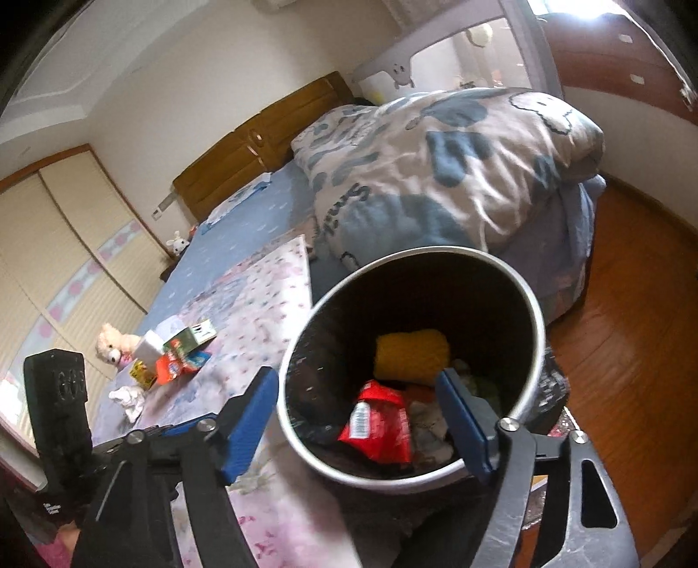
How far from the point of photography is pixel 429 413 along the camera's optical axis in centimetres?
24.1

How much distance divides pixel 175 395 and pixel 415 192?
1.536 feet

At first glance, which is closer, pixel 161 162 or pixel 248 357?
pixel 248 357

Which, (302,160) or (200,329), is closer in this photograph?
(200,329)

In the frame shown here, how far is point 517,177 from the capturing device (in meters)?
0.300

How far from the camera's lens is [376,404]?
21.6cm

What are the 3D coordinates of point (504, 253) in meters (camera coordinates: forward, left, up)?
(0.421, -0.264, 0.083)

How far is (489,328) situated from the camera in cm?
22.6

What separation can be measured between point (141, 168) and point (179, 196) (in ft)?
1.861

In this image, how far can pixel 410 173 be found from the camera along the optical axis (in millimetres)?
395

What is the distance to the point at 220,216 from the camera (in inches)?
70.98

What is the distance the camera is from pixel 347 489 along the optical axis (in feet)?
0.491

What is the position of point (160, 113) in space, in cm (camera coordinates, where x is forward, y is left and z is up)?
(151.2, 178.5, 170.6)

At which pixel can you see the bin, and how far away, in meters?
(535, 349), 0.125 meters

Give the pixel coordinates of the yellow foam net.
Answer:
(412, 357)

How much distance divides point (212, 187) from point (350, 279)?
2398 mm

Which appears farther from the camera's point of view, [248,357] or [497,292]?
[248,357]

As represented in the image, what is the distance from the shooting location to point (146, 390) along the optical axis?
39.2 centimetres

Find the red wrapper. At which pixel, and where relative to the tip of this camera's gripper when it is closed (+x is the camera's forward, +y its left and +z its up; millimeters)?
(379, 426), offset (77, -19, -68)

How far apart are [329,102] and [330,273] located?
2.098m
